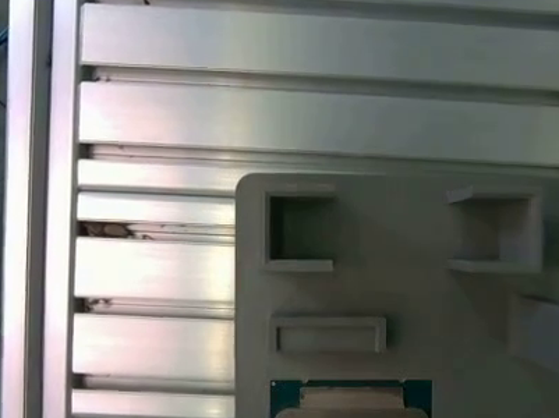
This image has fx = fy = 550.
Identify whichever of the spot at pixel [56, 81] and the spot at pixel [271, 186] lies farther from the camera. The spot at pixel [56, 81].
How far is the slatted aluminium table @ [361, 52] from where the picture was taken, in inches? 11.3 inches.
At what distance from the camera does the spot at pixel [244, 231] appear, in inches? 11.0 inches.
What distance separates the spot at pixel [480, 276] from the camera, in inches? 10.8 inches.
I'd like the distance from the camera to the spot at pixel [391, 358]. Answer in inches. 10.8 inches.
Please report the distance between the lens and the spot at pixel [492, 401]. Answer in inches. 10.7 inches.
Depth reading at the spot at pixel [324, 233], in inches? 10.9 inches.
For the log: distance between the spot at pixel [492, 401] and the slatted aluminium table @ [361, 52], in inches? 7.6 inches.
